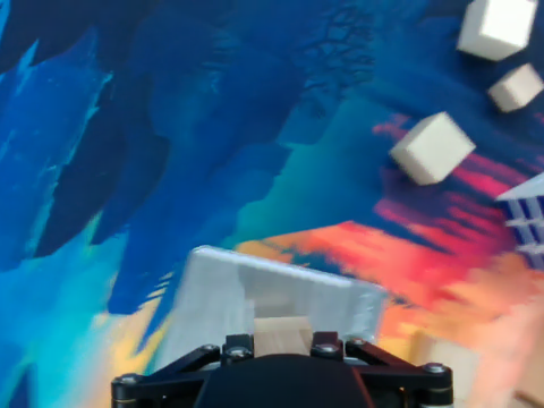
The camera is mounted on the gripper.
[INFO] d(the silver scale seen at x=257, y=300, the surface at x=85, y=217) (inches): 4.5
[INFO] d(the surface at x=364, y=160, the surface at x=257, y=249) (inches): 3.6
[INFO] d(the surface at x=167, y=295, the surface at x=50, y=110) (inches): 5.1
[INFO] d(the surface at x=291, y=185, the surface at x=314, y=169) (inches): 0.7
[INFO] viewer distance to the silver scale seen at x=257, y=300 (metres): 0.309
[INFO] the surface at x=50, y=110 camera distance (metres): 0.309
